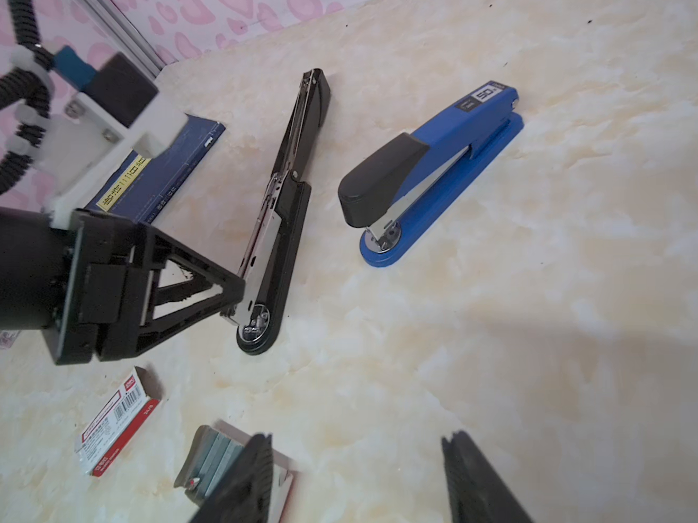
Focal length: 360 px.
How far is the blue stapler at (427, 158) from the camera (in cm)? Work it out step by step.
Real span ≈ 13.9 cm
Endpoints: (363, 227), (499, 83)
Span in the image = √((499 - 363)² + (227 - 83)²) = 198 px
Distance = focal length · real span / span in the image = 360 · 13.9 / 198 = 25.3 cm
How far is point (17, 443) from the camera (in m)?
0.344
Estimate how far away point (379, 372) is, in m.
0.225
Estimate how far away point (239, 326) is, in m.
0.279
